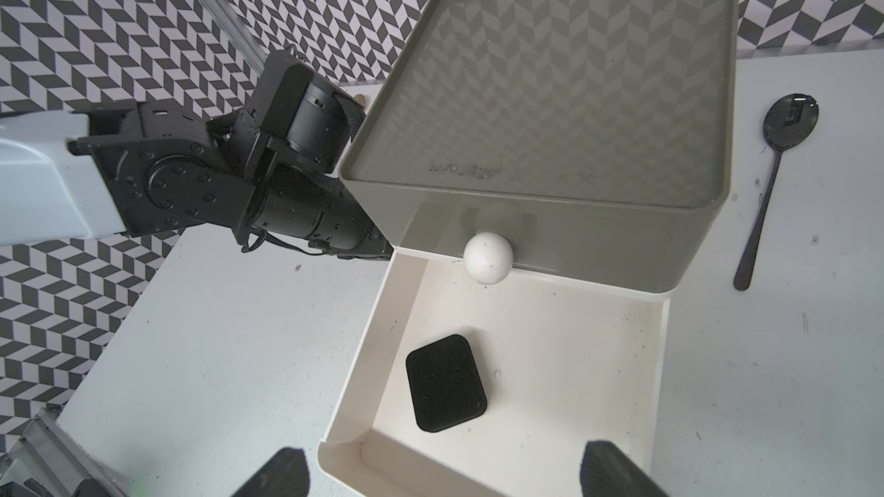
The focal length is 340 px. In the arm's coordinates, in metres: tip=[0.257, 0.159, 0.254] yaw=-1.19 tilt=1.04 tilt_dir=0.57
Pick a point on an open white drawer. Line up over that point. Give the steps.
Open white drawer: at (569, 364)
Going straight down, the gripper lands at: (512, 476)
Gap right in the picture ≈ 0.052 m
Gap up in the picture ≈ 0.068 m
Picture right, in the arm's axes = (cos(yaw), sin(yaw)) = (cos(-1.19), sin(-1.19)) = (0.372, -0.928)
Picture up, in the arm's axes = (-sin(yaw), cos(yaw)) = (0.928, 0.372)
Move = gap right * picture right + gap up * picture up = 0.052 * (0.372, -0.928) + 0.068 * (0.928, 0.372) = (0.082, -0.023) m
Goal = tip + move = (0.257, 0.159) + (0.082, -0.023) = (0.339, 0.136) m
Length of the move = sqrt(0.082^2 + (-0.023)^2) = 0.085 m
Lined up already (within 0.02 m)? 0.085 >= 0.02, so no
